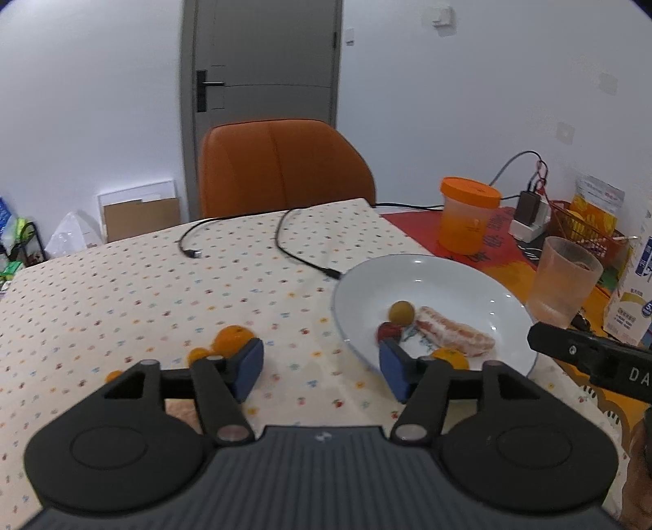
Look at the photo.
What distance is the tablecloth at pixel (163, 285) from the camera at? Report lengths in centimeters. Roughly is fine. Roughly 34 centimeters.
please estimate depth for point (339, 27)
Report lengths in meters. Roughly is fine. Roughly 1.33 meters.
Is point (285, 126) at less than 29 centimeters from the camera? No.
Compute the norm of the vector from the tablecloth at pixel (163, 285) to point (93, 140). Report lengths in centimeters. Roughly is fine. Roughly 147 centimeters.
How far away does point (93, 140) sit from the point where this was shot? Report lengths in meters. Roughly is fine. Roughly 1.14 meters.
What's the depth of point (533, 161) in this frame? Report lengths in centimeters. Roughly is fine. Roughly 66 centimeters.
